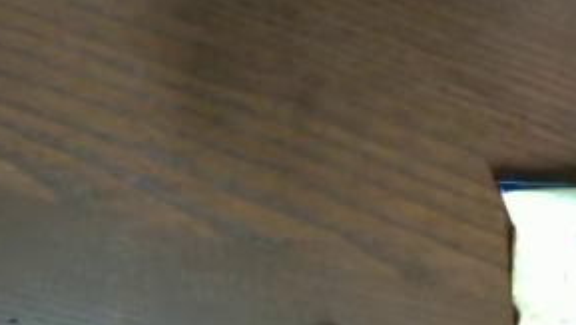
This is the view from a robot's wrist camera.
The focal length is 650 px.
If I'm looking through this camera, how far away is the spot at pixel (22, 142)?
I'd estimate 28.8 centimeters.

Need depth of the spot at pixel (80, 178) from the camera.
The spot at pixel (80, 178) sits about 29.0 centimeters away.

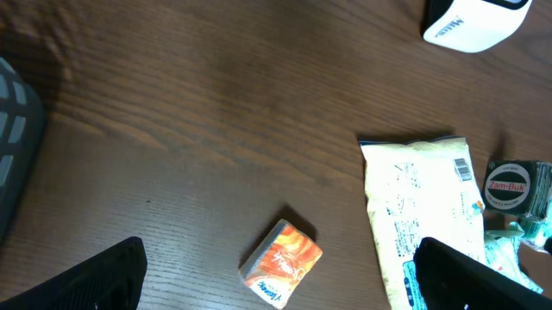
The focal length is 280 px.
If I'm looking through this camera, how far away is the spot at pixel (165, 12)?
I'd estimate 28.4 centimeters.

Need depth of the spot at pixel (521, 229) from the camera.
The spot at pixel (521, 229) sits about 32.8 centimeters away.

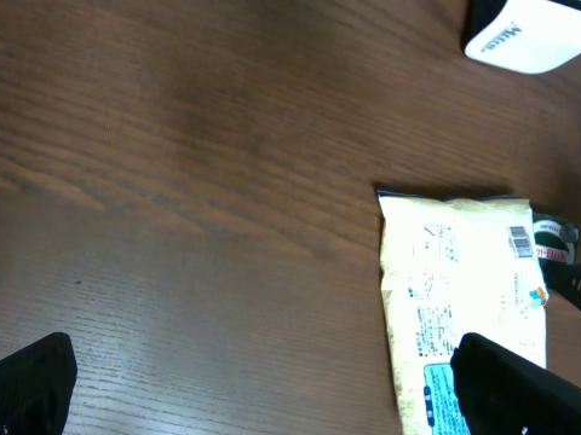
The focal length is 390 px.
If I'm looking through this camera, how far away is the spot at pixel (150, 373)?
I'd estimate 28.1 centimeters.

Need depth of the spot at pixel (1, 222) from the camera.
The spot at pixel (1, 222) sits about 25.5 centimeters away.

